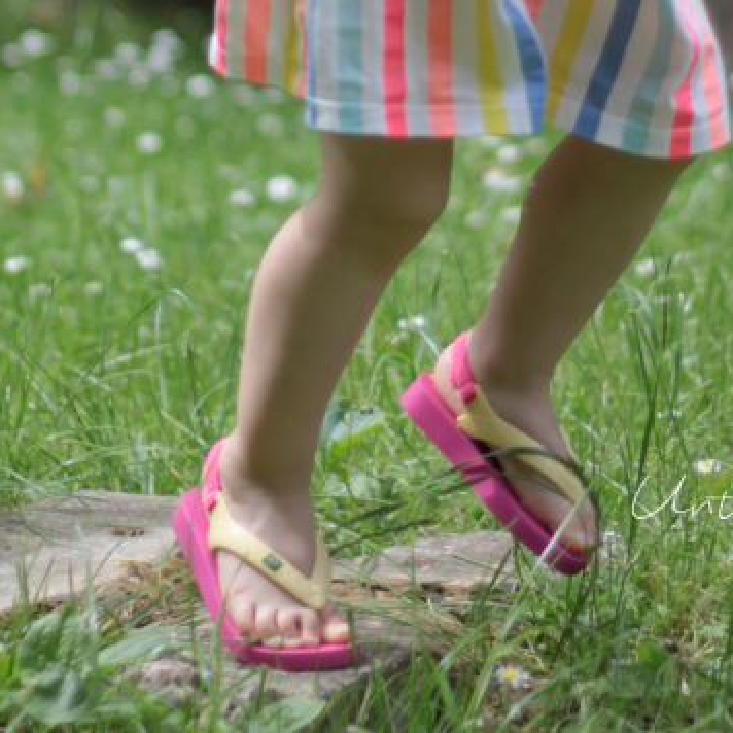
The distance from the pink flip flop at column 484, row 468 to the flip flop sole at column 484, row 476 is 0.018 m.
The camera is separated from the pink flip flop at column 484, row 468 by 1.103 m.
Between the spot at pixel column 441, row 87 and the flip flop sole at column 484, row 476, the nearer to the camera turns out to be the spot at pixel column 441, row 87.
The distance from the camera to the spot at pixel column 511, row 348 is 1.098 m.
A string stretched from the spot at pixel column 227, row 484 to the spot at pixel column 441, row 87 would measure 0.269 m.
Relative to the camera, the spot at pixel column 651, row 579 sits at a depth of 1.110 m.
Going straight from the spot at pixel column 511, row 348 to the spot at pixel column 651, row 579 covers 0.159 m.
